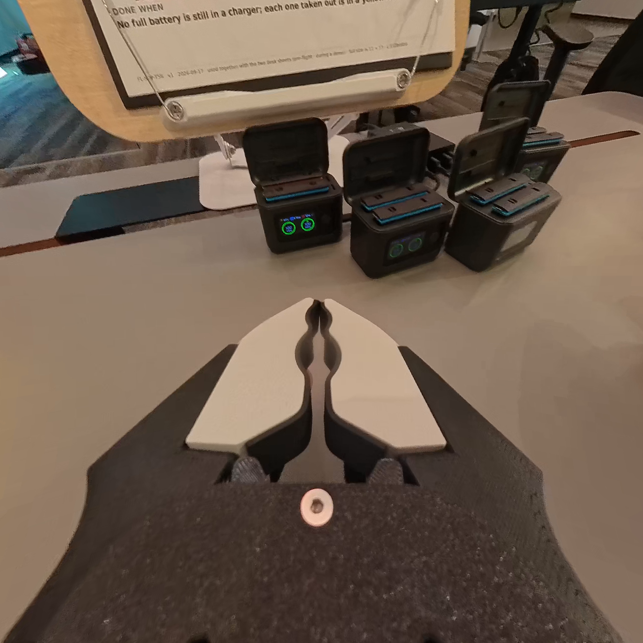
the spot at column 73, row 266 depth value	10 inches.
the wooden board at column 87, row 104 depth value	8 inches.
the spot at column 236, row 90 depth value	9 inches.
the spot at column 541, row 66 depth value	125 inches.
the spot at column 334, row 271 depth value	10 inches.
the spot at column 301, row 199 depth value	9 inches.
